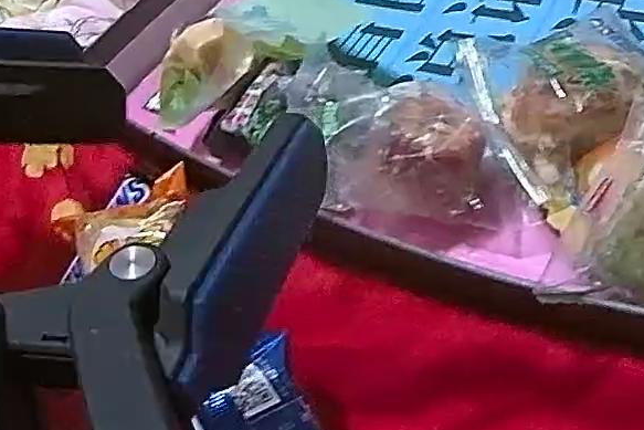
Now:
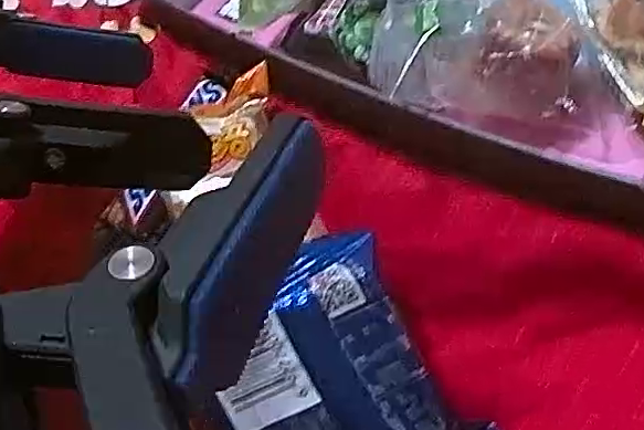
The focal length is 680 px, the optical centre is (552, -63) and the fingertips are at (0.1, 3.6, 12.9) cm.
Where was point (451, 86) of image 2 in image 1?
[358, 187]
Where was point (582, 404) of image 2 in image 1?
out of view
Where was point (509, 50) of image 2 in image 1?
[411, 152]
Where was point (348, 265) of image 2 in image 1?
[262, 367]
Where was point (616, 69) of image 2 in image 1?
[519, 166]
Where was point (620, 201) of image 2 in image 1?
[523, 303]
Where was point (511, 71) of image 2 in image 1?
[415, 172]
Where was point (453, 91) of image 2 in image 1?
[360, 191]
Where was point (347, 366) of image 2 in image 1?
out of view
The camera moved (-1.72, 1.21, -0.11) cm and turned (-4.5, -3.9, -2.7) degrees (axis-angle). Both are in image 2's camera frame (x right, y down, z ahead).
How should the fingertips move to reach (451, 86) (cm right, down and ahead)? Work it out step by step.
In image 1: (358, 187)
Lens distortion: too large to triangulate
Estimated depth ≈ 18.8 cm
Right of the camera = (x − centre x) × depth ÷ focal length = (451 − 552) × 18.8 ÷ 680 = -2.8 cm
Down from the camera = (y − centre y) × depth ÷ focal length = (86 − (-63)) × 18.8 ÷ 680 = 4.1 cm
From the fingertips = (right, down, depth) − fingertips = (-2.8, 4.1, 18.8) − (0.1, 3.6, 12.9) = (-2.9, 0.5, 5.9) cm
Between the fingers? no
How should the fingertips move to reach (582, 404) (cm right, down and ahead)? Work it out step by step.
In image 1: out of view, so can't triangulate
Estimated depth ≈ 13.2 cm
Right of the camera ≈ 0.7 cm
Down from the camera ≈ 10.9 cm
From the fingertips = (right, down, depth) − fingertips = (0.7, 10.9, 13.2) − (0.1, 3.6, 12.9) = (0.6, 7.3, 0.3) cm
Between the fingers? no
